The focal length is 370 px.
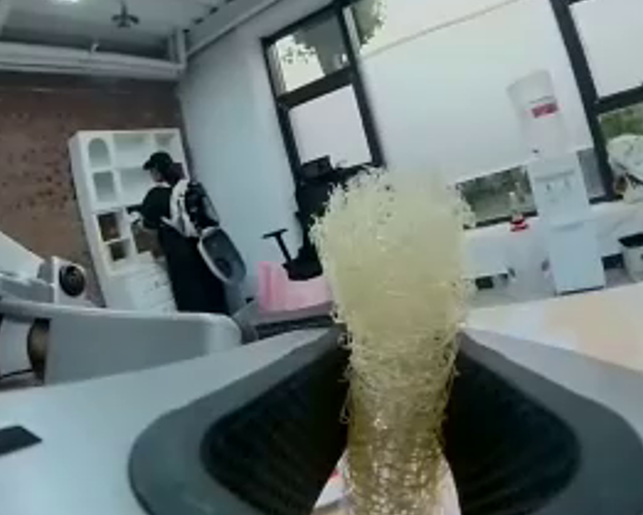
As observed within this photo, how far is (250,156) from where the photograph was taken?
3.371 meters

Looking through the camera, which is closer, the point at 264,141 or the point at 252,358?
the point at 252,358

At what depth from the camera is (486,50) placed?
2.170m

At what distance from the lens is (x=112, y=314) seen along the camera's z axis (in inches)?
5.26

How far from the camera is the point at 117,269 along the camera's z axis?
9.690 feet

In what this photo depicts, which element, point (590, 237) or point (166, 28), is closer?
point (590, 237)

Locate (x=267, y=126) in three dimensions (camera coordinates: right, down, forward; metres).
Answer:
(-0.507, -1.125, 3.177)

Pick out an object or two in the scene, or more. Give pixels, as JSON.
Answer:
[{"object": "pale yellow net scrubber", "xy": [390, 250]}]

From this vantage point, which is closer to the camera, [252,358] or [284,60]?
[252,358]

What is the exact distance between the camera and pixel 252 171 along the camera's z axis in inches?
133.94

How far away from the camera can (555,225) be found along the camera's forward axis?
1.871 m

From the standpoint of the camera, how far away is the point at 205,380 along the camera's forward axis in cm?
8.4

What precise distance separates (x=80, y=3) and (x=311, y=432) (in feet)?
11.763

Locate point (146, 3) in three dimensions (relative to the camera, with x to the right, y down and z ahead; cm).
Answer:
(-160.8, -202.6, 261.6)

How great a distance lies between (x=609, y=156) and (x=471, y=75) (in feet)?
3.740

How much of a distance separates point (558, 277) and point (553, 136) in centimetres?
82.8

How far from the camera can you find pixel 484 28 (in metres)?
2.119

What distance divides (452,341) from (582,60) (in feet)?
8.934
